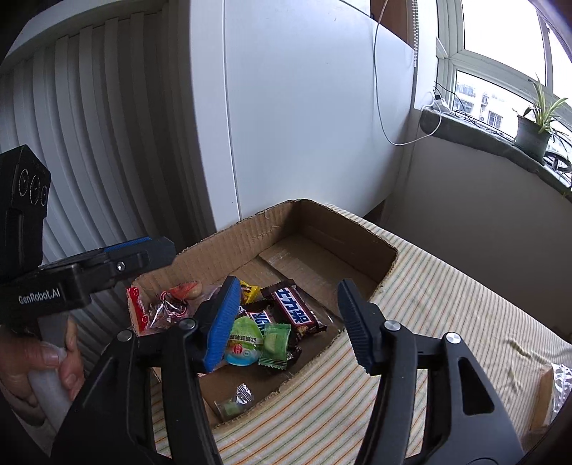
Looking through the camera, the round jelly cup at column 245, row 342 is about 7.0 in away.
A string stretched from the open cardboard box at column 341, row 220 to the white cabinet at column 304, row 107 would measure 6.5 in.
The round jelly cup at column 245, row 342 and the surface at column 364, row 266 are 6.8 in apart.
The distance from the camera to the dark chocolate bar at column 293, row 309 is 8.3 in.
Seen from the camera, the surface at column 402, row 99 lies at a depth of 19.0 in.
The surface at column 104, row 287 sits 3.2 in from the camera.
Of the two, the tablecloth at column 447, row 304 and the green packet at column 275, row 345, the one nearest the camera is the green packet.
Along the camera's viewing axis, the open cardboard box at column 341, row 220 is 10.8 in out.
